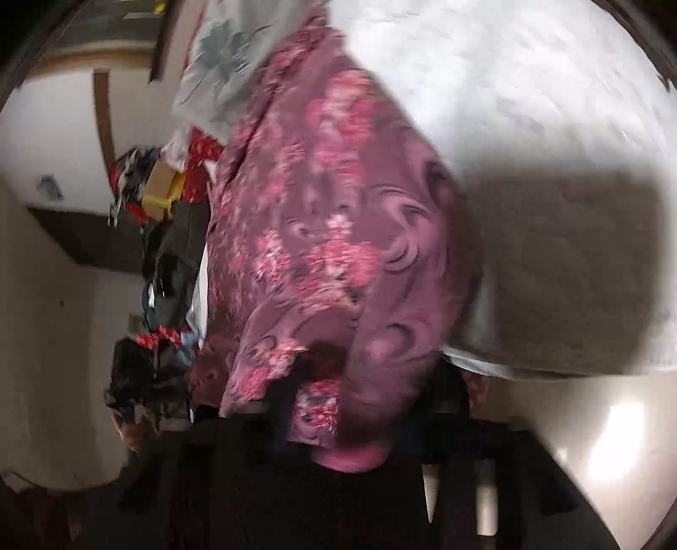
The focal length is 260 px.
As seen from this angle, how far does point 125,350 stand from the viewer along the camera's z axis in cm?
31.1

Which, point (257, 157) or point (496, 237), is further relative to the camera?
point (257, 157)

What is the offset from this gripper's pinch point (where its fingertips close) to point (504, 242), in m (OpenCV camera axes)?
(0.046, -0.050, -0.065)

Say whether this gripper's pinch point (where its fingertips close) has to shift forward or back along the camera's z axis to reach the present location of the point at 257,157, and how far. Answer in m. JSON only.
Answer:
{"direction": "forward", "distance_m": 0.092}

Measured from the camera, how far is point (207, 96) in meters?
0.425

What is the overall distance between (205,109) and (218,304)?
0.498 m

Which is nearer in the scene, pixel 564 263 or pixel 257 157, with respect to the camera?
pixel 564 263

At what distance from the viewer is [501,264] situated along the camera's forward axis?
0.067 metres

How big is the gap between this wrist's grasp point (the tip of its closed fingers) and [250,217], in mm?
166

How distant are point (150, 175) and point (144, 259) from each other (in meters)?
0.416

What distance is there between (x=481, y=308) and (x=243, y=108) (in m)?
0.645

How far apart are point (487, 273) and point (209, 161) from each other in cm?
102.8

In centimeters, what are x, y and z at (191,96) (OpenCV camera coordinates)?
(-37.8, -47.9, 42.9)

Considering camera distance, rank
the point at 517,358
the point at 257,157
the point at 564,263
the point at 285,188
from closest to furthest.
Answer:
the point at 564,263 < the point at 517,358 < the point at 285,188 < the point at 257,157

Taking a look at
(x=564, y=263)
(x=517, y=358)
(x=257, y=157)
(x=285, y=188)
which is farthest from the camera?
(x=257, y=157)

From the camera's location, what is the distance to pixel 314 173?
0.128 meters

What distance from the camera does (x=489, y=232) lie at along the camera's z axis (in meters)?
0.067

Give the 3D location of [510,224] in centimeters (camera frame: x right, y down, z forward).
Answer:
(4.7, -1.8, 6.1)

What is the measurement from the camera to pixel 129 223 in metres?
1.075

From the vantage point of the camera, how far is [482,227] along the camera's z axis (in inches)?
2.70

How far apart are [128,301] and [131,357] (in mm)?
4205

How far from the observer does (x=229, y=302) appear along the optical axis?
0.316m

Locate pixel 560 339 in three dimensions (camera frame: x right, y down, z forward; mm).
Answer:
(65, 15, 57)

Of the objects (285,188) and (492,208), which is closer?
(492,208)

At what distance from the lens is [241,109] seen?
1.539ft

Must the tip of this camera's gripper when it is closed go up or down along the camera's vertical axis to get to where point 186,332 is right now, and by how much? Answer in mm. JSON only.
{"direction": "down", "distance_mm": 126}

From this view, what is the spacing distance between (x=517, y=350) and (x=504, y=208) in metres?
0.046
